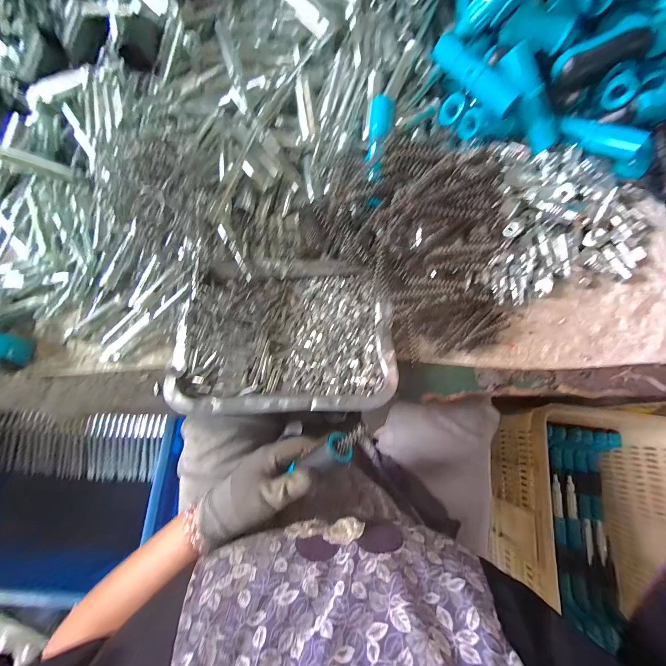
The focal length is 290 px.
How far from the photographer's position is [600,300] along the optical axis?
1.256 ft

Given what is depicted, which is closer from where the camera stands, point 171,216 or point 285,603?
point 285,603

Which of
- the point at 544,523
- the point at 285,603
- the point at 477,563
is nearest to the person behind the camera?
the point at 285,603

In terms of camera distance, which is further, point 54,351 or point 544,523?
point 544,523

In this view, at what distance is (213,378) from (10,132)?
1.378 ft

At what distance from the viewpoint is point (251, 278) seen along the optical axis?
1.178 feet

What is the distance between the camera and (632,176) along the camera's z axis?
39.3cm

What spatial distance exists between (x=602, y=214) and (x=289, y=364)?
445mm

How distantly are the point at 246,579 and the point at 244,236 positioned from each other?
0.368 metres

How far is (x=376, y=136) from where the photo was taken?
0.362 meters

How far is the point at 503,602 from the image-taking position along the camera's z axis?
0.726 feet

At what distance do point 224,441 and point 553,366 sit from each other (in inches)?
17.84

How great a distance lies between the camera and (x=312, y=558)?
252mm

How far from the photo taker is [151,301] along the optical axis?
0.346m

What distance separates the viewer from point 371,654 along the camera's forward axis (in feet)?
0.619

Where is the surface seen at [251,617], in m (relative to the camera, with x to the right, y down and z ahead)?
(-0.060, 0.209, 0.215)

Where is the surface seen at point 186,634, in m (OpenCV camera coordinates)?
(-0.104, 0.216, 0.209)

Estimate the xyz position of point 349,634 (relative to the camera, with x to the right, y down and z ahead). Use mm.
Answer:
(11, 205, 199)

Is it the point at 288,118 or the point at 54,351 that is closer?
the point at 54,351

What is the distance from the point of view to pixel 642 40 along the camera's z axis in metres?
0.355

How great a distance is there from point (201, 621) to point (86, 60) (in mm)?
601

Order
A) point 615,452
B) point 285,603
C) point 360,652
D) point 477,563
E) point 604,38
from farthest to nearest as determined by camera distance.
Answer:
point 615,452 → point 604,38 → point 477,563 → point 285,603 → point 360,652

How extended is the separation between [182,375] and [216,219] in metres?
0.195
